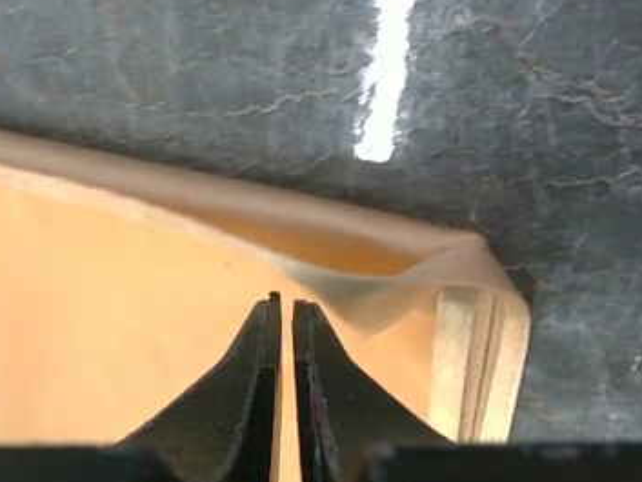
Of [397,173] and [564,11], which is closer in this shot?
[564,11]

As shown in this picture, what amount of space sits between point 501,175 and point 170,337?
11.5cm

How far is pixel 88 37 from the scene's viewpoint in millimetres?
179

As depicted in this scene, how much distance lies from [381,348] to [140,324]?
80 mm

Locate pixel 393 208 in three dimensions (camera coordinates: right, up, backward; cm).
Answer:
(1.6, 0.8, -16.2)

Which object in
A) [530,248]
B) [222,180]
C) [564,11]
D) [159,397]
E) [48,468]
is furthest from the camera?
[222,180]

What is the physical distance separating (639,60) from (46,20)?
0.143m

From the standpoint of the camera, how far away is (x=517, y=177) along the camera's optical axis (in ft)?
0.479

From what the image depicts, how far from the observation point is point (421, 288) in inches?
6.18

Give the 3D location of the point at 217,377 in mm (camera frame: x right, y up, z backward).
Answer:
(-15, -20, -103)

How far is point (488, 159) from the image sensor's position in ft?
0.482

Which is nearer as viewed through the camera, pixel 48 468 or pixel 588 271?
pixel 48 468

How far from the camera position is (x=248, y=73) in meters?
0.162

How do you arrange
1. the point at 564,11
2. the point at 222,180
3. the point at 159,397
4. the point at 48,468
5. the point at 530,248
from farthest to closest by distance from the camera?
1. the point at 222,180
2. the point at 530,248
3. the point at 564,11
4. the point at 159,397
5. the point at 48,468

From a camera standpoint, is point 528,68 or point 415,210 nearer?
point 528,68

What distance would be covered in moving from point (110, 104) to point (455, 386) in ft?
0.372

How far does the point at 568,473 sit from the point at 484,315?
0.405 feet

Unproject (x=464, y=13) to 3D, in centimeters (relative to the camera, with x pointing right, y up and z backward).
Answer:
(2.8, 4.4, -13.6)

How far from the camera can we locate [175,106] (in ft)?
0.577

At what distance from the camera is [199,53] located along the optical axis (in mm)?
166

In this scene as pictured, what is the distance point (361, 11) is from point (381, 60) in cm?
1.1

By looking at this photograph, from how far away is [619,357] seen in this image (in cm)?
15.4

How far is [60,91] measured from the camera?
0.190 meters
